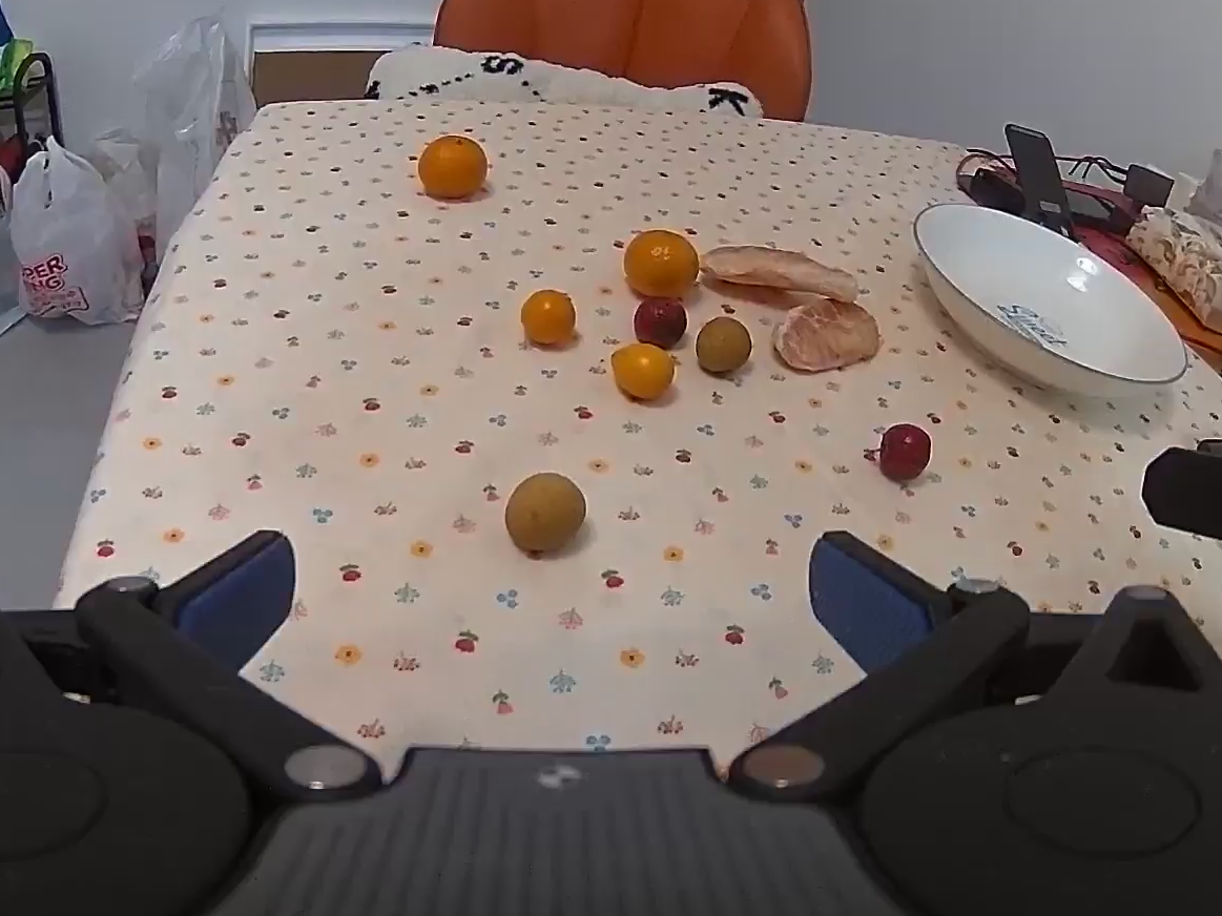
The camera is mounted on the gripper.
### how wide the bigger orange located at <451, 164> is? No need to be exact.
Close to 4 cm.

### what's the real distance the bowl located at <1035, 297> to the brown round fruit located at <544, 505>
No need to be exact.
I'd say 41 cm.

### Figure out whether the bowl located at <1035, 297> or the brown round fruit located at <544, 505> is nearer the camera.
Looks like the brown round fruit.

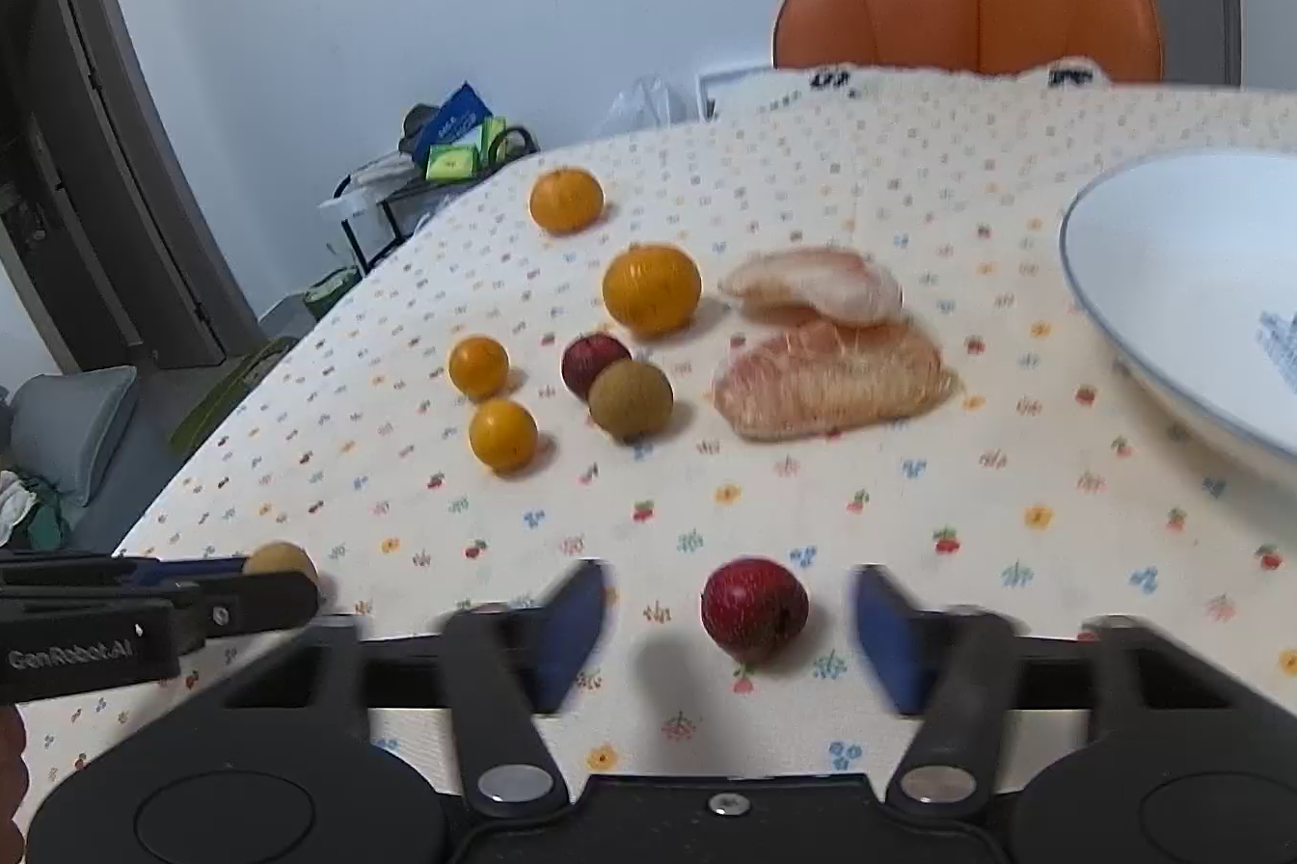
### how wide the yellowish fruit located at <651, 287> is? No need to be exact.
Close to 4 cm.

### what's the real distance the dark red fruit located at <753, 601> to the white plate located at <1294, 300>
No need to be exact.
I'd say 23 cm.

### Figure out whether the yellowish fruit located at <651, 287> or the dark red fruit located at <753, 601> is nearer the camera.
Looks like the dark red fruit.

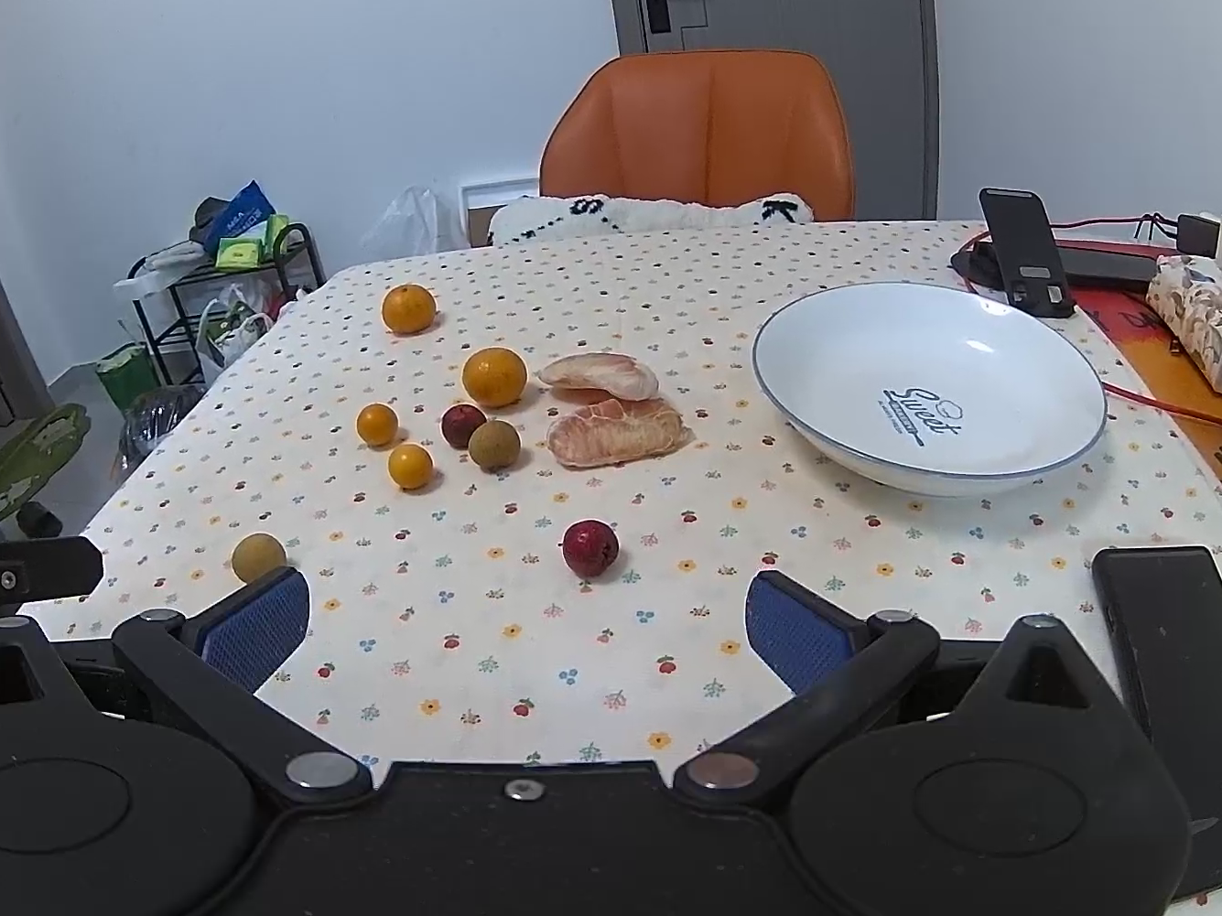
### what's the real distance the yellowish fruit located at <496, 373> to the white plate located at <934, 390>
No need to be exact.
I'd say 26 cm.

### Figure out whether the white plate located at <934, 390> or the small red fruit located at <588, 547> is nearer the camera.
Looks like the small red fruit.

